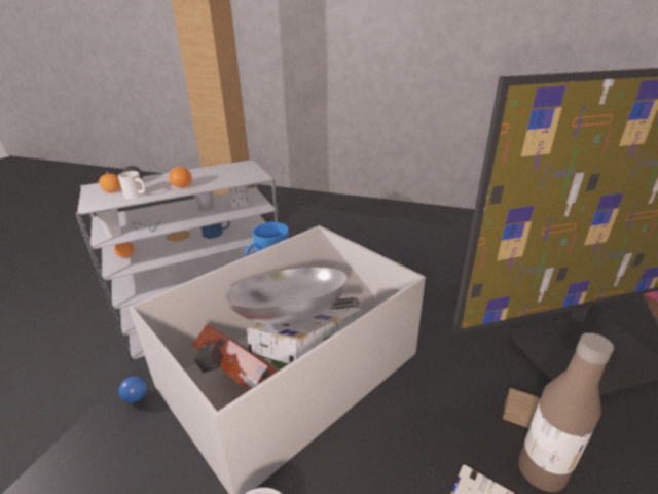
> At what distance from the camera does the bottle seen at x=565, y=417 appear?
45.0 cm
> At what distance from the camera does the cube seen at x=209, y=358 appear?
56.2 cm
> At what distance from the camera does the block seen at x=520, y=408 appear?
58.7 cm
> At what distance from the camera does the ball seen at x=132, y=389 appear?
62.4 cm
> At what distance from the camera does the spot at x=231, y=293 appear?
63.9 cm
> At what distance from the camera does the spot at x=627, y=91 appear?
46.5 cm
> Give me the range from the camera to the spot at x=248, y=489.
51.2 cm
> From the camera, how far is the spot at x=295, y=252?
78.4 cm
